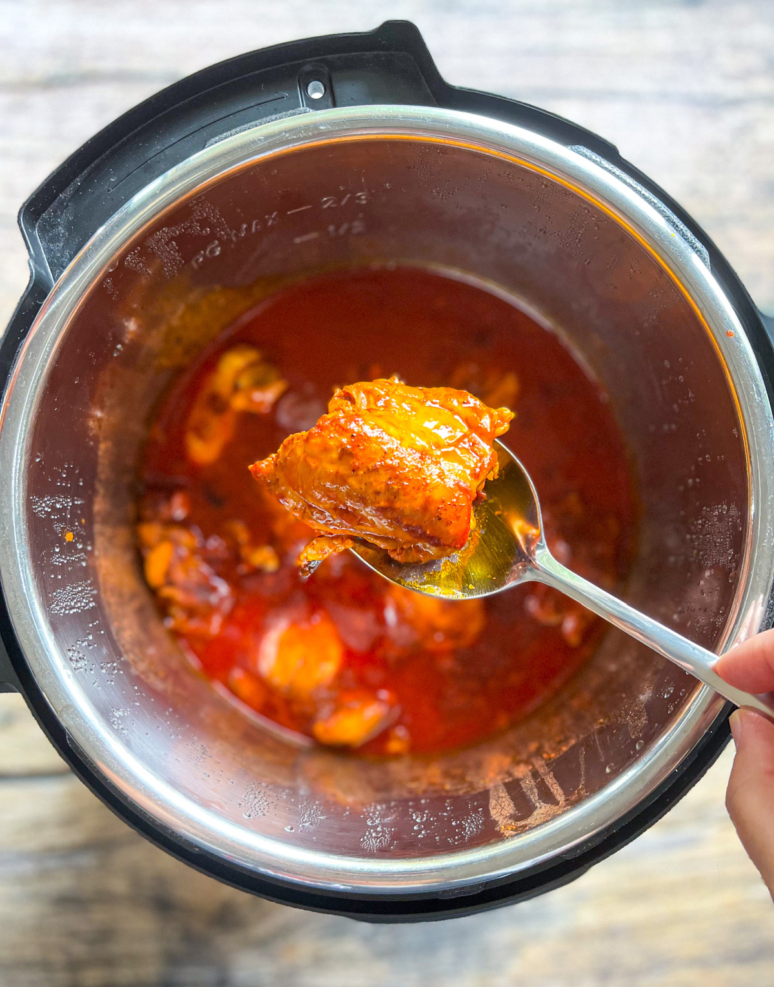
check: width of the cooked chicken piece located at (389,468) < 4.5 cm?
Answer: No
